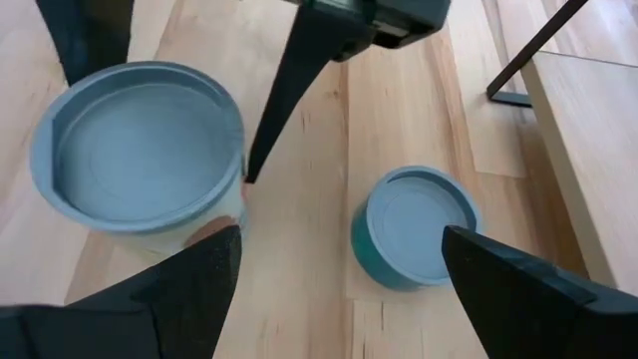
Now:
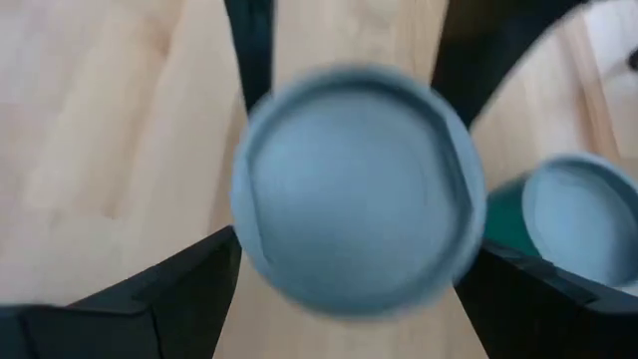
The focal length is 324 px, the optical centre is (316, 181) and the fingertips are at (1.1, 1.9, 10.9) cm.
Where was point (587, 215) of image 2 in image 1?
[424, 218]
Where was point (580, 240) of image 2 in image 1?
[416, 241]
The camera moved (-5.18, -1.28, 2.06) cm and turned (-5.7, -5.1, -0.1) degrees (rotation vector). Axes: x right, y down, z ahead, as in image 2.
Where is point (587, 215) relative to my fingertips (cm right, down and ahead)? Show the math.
Match in image 1: (424, 218)
Lens distortion: small
With the camera's turn undone = (424, 218) rotated by (5.7, 5.1, 0.1) degrees = (456, 187)
Shift in x = 456 − 587 = -131 px
Pixels from centre = 456 − 316 = 140 px
Depth = (focal length × move right − pixels from centre × move ahead) / shift = (324 × (-5.18) − 140 × 2.06) / (-131) = (-1678.32 − 288.4) / (-131) = -1966.72 / (-131) = 15.0 cm
Right of the camera ≈ 12.7 cm
Down from the camera ≈ 1.6 cm
Offset = (right, down, depth) − fingertips = (12.7, 1.6, 15.0) − (1.1, 1.9, 10.9) = (11.6, -0.3, 4.1) cm
Would the fingertips close on that exact spot? no
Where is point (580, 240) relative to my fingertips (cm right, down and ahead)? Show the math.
Match in image 1: (416, 241)
Lens distortion: small
With the camera's turn undone = (416, 241) rotated by (5.7, 5.1, 0.1) degrees = (447, 210)
Shift in x = 447 − 580 = -133 px
Pixels from centre = 447 − 316 = 131 px
Depth = (focal length × move right − pixels from centre × move ahead) / shift = (324 × (-5.18) − 131 × 2.06) / (-133) = (-1678.32 − 269.86) / (-133) = -1948.18 / (-133) = 14.6 cm
Right of the camera = (x − centre x) × depth / focal length = (580 − 316) × 14.6 / 324 = 11.9 cm
Down from the camera = (y − centre y) × depth / focal length = (240 − 181) × 14.6 / 324 = 2.7 cm
Offset = (right, down, depth) − fingertips = (11.9, 2.7, 14.6) − (1.1, 1.9, 10.9) = (10.8, 0.8, 3.7) cm
Would the fingertips close on that exact spot? no
